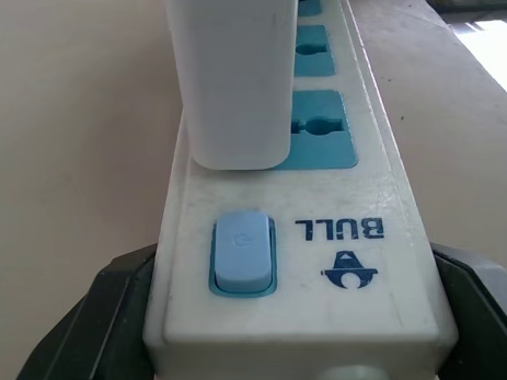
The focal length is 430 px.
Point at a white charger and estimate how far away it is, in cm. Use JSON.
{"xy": [229, 59], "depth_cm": 8.2}
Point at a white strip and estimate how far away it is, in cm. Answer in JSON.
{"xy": [301, 288], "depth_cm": 8.4}
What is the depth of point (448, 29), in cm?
23.5
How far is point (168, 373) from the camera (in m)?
0.084
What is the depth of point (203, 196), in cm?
10.0
